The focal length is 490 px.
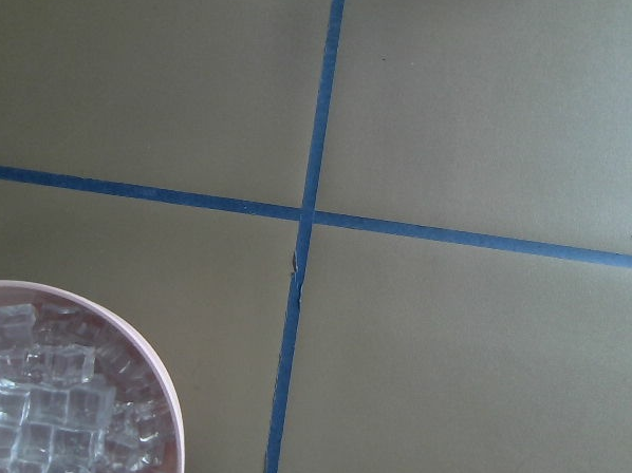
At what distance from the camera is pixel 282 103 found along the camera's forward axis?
38.2 centimetres

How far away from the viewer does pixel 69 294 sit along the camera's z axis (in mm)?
271

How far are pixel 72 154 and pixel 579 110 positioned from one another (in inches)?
15.75

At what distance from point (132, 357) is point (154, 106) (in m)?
0.19

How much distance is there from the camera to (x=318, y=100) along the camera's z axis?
383mm

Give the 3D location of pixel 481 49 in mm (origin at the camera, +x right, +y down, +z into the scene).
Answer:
(133, -151, 393)

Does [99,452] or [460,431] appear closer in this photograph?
[99,452]

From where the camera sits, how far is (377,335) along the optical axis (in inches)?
14.76

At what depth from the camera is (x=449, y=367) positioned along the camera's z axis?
1.235 feet

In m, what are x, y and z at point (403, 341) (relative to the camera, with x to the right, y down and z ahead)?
(0.067, 0.081, 0.376)

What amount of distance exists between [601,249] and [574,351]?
0.08m

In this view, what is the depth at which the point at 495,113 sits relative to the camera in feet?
1.28

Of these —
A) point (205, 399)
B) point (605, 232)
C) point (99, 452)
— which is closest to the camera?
point (99, 452)

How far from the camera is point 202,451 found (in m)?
0.36

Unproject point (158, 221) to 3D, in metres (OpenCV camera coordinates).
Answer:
(-0.120, -0.012, 0.371)

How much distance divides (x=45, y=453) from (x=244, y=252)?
0.595 feet

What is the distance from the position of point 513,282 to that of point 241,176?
227 millimetres

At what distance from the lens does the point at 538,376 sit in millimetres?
380

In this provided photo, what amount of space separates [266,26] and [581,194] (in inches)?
11.14

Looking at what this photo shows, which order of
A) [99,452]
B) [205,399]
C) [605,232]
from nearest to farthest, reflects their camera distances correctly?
[99,452] → [205,399] → [605,232]

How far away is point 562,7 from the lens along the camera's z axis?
400 millimetres

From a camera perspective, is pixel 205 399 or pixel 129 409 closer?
pixel 129 409

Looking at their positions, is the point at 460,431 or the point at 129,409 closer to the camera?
the point at 129,409
